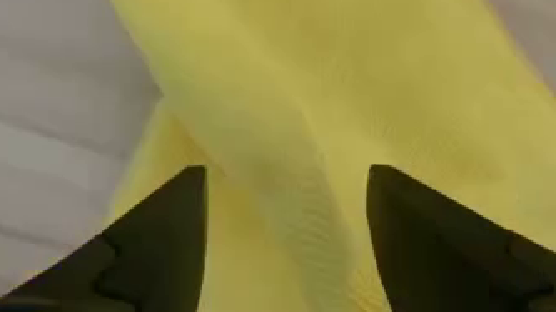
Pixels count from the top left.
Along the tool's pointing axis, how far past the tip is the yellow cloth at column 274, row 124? Still 5.6 centimeters.
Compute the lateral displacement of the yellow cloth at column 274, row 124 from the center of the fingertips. Maybe 0.3 centimeters left.
